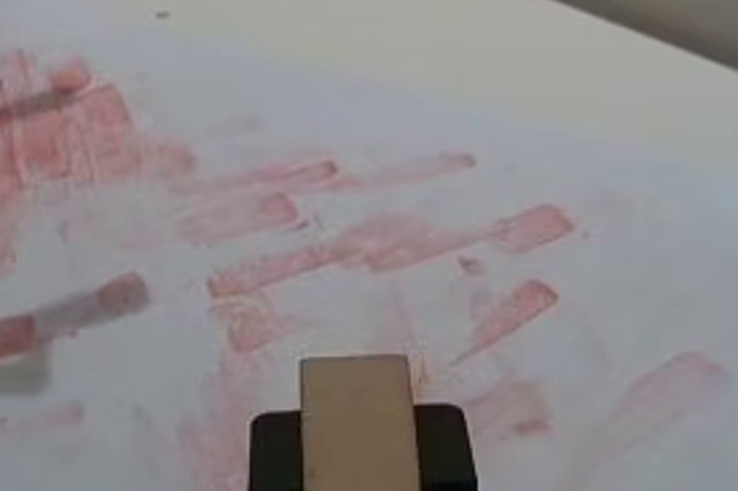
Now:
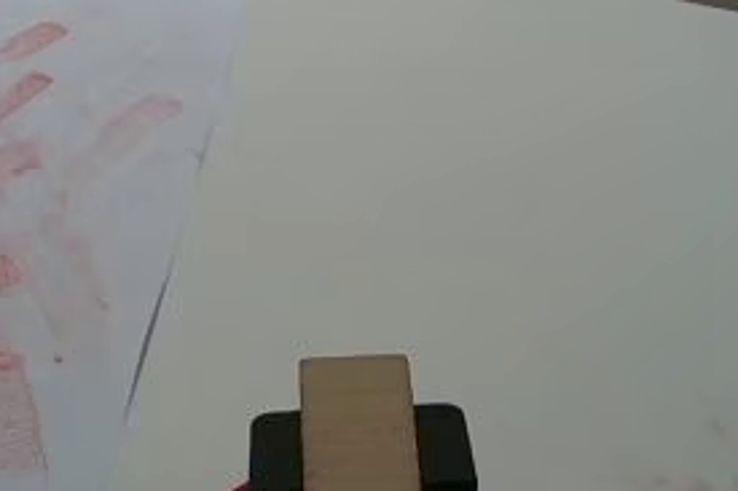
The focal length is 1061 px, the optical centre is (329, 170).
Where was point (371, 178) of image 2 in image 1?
out of view
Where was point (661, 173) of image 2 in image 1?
out of view
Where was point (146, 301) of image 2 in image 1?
out of view
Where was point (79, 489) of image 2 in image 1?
out of view
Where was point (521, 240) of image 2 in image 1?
out of view
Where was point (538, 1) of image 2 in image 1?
out of view
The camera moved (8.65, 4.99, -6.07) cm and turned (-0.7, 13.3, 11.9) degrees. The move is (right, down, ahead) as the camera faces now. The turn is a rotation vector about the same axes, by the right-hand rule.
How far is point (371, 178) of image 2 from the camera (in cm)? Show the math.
In image 1: out of view, so can't triangulate
Depth by eye ≈ 29.9 cm
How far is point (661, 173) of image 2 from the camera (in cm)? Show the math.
In image 1: out of view, so can't triangulate
Depth by eye ≈ 29.6 cm
